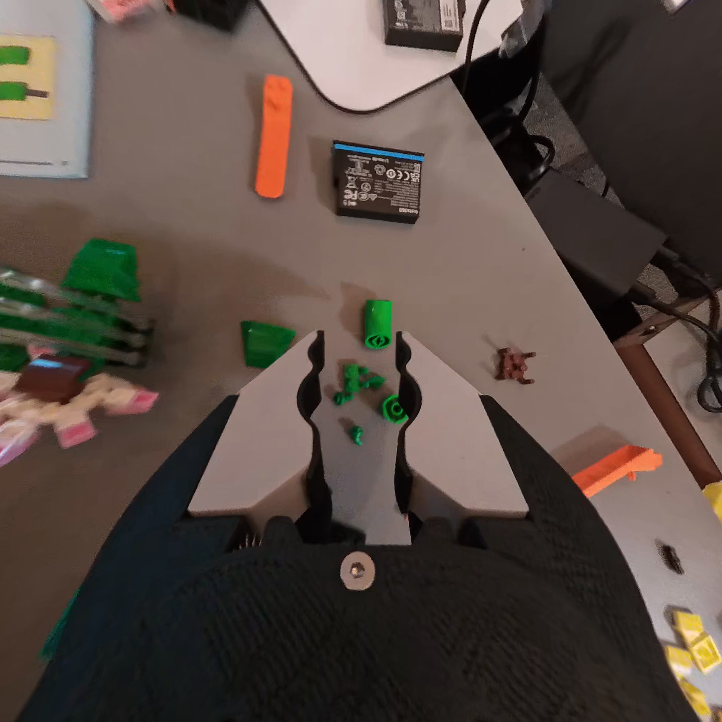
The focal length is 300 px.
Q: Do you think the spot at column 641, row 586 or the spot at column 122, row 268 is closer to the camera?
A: spot at column 122, row 268
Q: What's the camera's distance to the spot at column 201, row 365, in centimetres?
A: 16.9
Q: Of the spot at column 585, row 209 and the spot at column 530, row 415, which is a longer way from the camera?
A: spot at column 585, row 209
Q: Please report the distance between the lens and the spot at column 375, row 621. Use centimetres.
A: 4.5
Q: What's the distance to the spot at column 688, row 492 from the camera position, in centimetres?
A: 20.0
